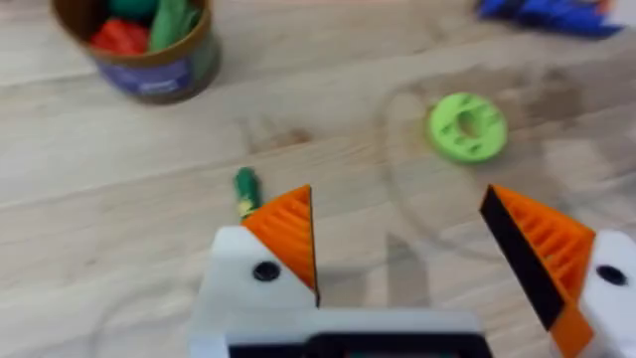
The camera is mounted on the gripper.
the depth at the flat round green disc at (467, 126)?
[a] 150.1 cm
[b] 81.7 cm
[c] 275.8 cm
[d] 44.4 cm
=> d
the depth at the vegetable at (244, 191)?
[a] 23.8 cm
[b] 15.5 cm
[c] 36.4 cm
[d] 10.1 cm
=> c
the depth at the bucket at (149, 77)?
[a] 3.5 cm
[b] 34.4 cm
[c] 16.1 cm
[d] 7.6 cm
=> b
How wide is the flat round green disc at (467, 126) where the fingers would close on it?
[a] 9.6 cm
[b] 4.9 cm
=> a
